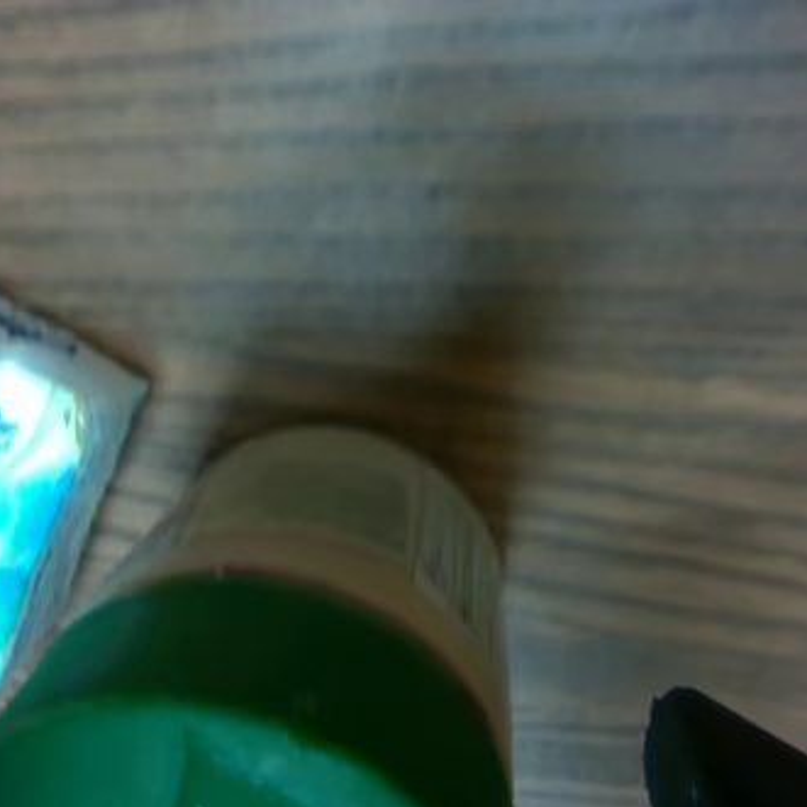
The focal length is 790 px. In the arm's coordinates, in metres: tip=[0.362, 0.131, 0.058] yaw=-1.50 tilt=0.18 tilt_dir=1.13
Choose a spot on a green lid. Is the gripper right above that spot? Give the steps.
Green lid: pixel (279, 708)
Spot straight below the gripper: (318, 725)
Error right in the picture ≈ -0.001 m
Error up in the picture ≈ 0.016 m
Picture right, in the arm's axes = (cos(yaw), sin(yaw)) = (cos(-1.50), sin(-1.50)) = (0.071, -0.997)
Picture up, in the arm's axes = (-sin(yaw), cos(yaw)) = (0.997, 0.071)
Move = error right × picture right + error up × picture up = -0.001 × (0.071, -0.997) + 0.016 × (0.997, 0.071) = (0.016, 0.002) m
New position = tip + move = (0.362, 0.131) + (0.016, 0.002) = (0.378, 0.133) m
Distance to move = √(0.016² + 0.002²) = 0.016 m
Lined up (within 0.02 m)? 0.016 < 0.02, so yes
